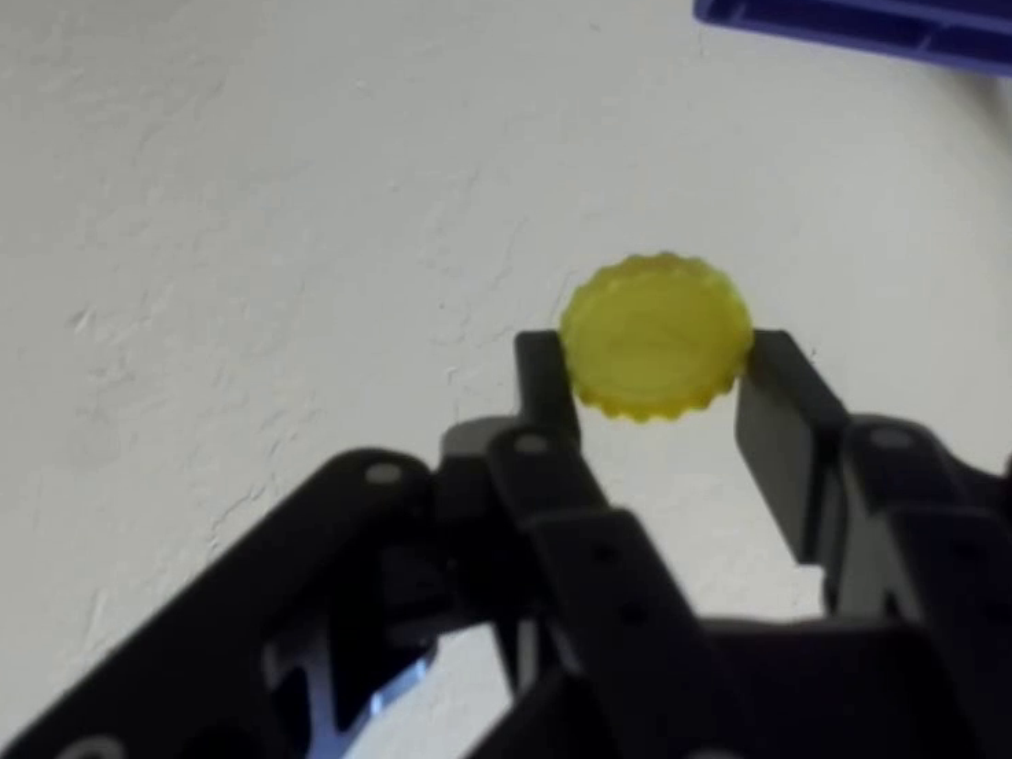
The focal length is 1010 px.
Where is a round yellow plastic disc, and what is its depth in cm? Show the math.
Pixel: (655, 321)
Opposite edges: (639, 256), (674, 416)
Size in pixels = sqrt((674 - 639)^2 + (416 - 256)^2) = 164 px
True size: about 2.7 cm
Distance = focal length * true size / size in pixels = 1010 * 2.7 / 164 = 16.6 cm
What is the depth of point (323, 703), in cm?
10.1
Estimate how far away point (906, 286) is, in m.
0.573
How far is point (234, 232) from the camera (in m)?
0.263
